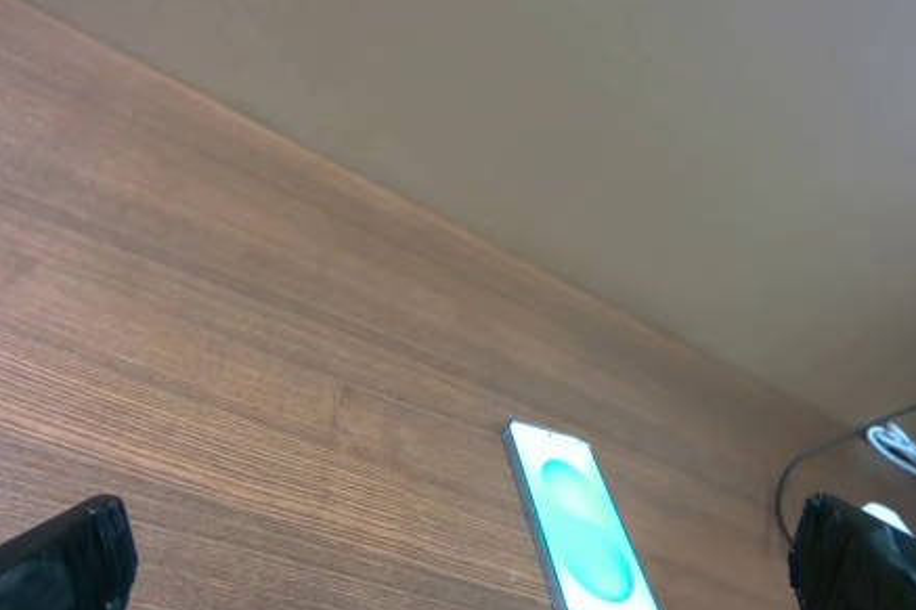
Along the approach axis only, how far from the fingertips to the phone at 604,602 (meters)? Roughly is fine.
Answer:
Around 0.17 meters.
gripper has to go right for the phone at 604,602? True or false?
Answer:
True.
